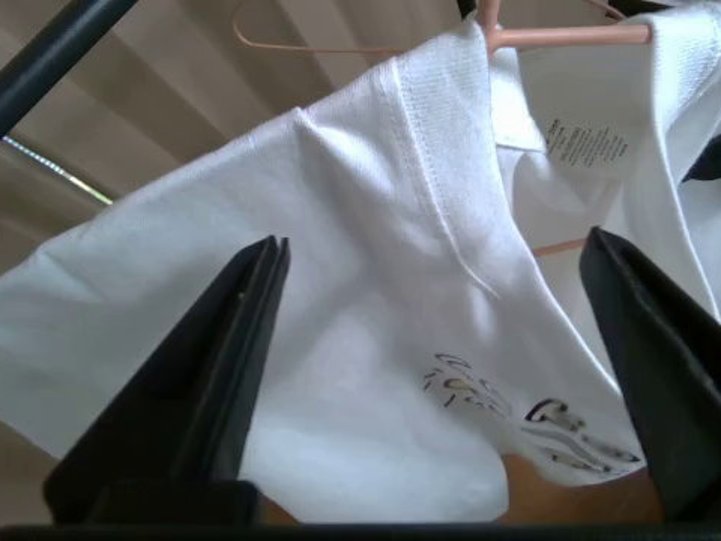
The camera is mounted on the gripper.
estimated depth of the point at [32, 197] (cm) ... 64.9
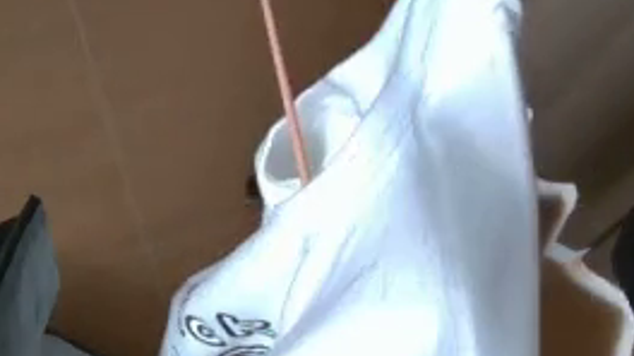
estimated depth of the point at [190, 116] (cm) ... 143.6
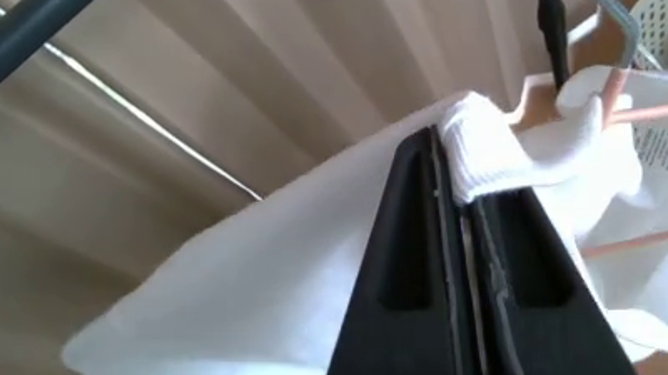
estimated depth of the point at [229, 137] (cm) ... 88.0
